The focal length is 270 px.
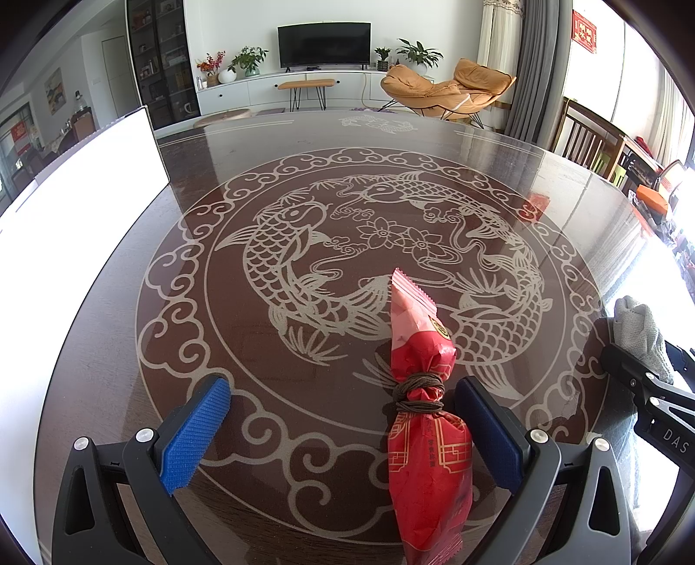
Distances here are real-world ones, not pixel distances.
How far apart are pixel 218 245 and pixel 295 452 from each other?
141mm

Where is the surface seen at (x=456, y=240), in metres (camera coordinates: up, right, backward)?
(0.042, 0.079, -0.171)

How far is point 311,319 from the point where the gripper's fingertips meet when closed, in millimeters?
30

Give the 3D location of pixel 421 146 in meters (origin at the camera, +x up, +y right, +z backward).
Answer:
(0.188, 0.095, -0.277)

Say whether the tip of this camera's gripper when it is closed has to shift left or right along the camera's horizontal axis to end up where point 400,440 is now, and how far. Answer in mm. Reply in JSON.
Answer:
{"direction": "right", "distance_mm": 20}

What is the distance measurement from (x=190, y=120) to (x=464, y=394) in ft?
10.675

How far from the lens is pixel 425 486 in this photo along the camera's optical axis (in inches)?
2.42

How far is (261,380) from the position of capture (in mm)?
114

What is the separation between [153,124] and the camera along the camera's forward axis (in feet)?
6.682

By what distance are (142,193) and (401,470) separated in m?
0.319

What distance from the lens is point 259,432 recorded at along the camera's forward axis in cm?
10.0

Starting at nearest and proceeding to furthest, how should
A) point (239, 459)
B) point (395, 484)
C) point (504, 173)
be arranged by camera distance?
point (395, 484) → point (239, 459) → point (504, 173)

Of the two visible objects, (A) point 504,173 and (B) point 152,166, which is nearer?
(B) point 152,166

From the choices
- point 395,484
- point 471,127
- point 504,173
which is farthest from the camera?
point 471,127

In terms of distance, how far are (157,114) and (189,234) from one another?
3412mm

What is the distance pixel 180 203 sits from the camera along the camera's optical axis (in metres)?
0.206

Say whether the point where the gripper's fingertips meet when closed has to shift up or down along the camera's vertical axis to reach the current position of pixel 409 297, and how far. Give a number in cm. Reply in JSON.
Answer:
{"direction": "up", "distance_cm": 3.6}

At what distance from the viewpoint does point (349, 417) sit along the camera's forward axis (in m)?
0.105

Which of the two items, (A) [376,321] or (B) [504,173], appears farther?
(B) [504,173]

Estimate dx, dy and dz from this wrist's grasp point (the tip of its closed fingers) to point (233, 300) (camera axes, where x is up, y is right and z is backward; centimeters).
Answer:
(3.5, -6.1, -1.0)

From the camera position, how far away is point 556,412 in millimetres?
97

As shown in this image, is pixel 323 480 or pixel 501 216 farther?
pixel 501 216

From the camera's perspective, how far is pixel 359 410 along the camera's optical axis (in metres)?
0.107

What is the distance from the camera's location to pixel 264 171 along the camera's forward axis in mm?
231

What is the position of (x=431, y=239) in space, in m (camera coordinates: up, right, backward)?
(0.041, 0.059, -0.170)

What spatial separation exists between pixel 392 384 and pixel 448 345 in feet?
0.115

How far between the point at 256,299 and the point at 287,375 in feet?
0.158
